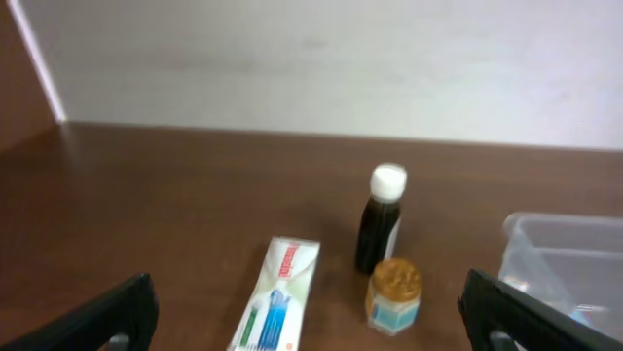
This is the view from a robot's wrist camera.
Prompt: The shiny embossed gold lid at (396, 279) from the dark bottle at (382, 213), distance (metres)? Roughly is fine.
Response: 0.06m

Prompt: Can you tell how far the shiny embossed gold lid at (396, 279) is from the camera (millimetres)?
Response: 264mm

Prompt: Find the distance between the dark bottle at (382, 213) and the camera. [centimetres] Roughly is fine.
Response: 29cm

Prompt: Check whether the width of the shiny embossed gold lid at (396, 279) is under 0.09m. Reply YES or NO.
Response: YES

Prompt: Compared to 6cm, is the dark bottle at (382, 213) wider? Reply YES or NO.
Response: NO

